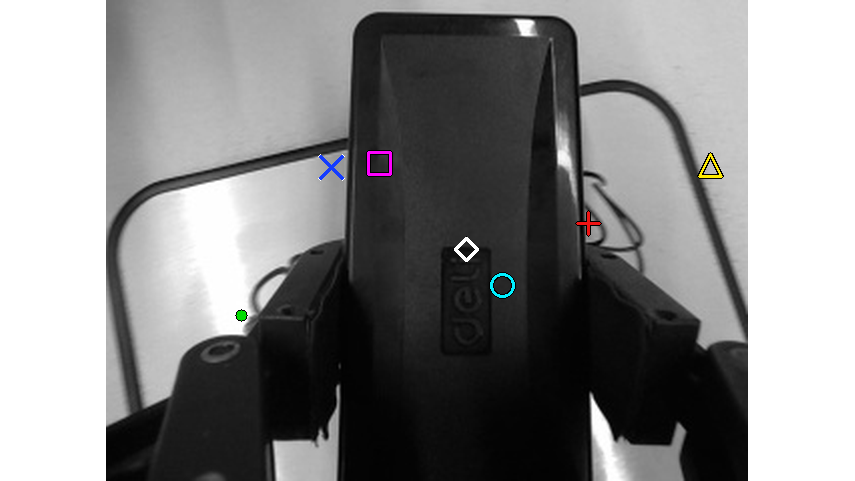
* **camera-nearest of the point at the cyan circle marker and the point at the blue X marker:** point at the cyan circle marker
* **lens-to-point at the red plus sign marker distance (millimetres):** 124
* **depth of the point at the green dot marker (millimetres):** 114
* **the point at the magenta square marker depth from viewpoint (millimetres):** 81
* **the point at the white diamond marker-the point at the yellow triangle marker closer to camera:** point at the white diamond marker
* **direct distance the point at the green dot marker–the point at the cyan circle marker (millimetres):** 72
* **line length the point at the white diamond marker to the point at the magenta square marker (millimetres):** 22
